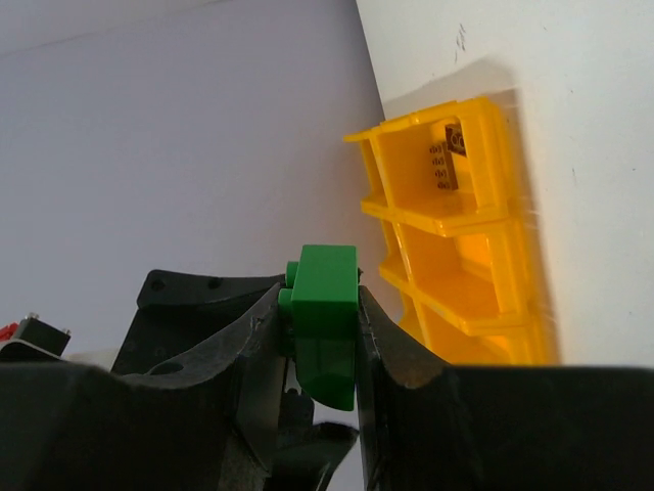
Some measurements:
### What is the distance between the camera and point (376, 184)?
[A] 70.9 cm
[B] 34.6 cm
[A]

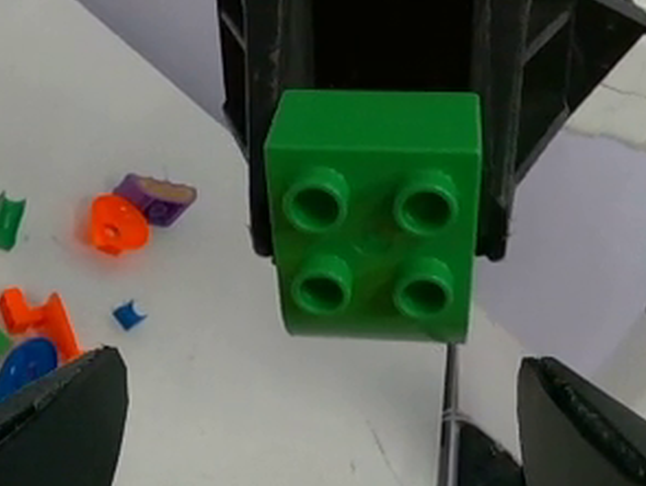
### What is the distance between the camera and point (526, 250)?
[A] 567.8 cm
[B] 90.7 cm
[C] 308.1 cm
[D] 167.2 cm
[B]

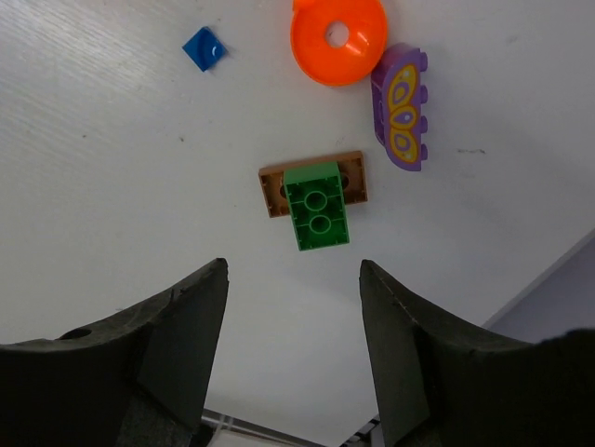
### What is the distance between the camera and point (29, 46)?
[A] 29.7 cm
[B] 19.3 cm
[B]

